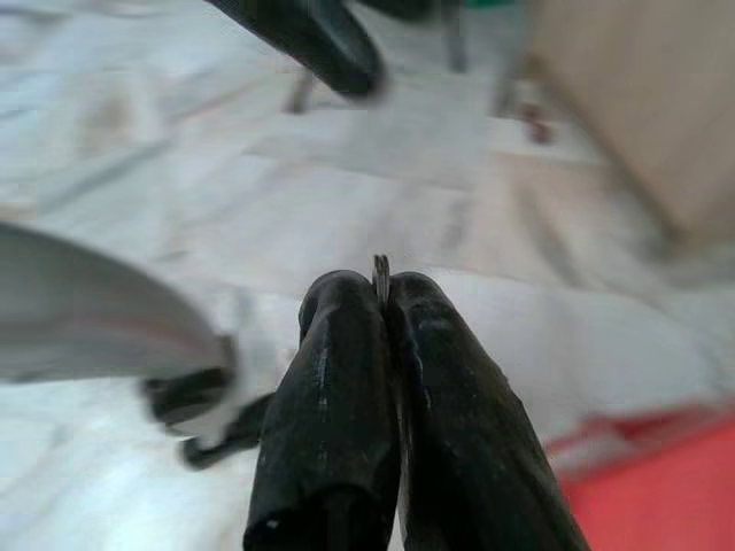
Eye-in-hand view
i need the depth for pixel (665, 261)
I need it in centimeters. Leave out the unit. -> 88.7
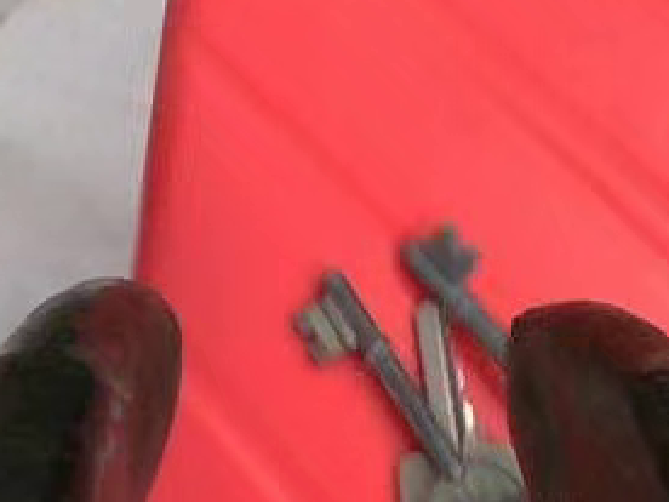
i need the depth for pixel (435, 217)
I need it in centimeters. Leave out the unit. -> 20.2
